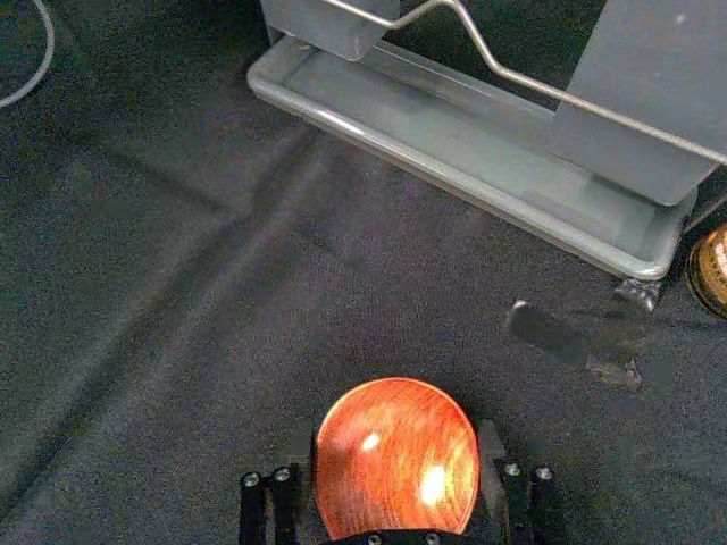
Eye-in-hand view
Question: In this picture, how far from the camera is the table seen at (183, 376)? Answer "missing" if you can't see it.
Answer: About 8.0 inches

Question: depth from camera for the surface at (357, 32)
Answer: About 7.8 inches

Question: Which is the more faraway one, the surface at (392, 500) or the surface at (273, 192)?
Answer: The surface at (273, 192)

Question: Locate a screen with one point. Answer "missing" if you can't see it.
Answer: missing

